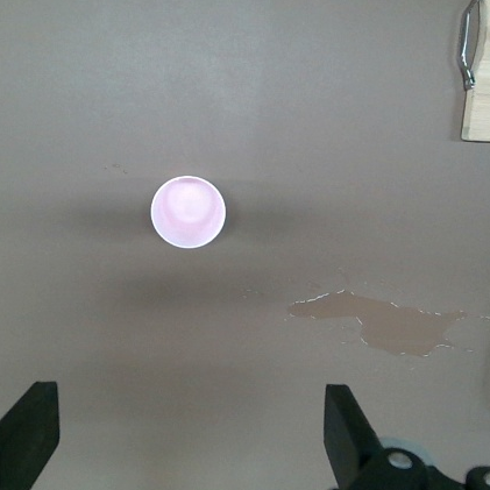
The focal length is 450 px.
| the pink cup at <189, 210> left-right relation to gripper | left |
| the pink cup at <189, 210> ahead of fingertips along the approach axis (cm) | 37.8 |
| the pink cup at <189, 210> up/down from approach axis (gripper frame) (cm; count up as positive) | 4.6 |
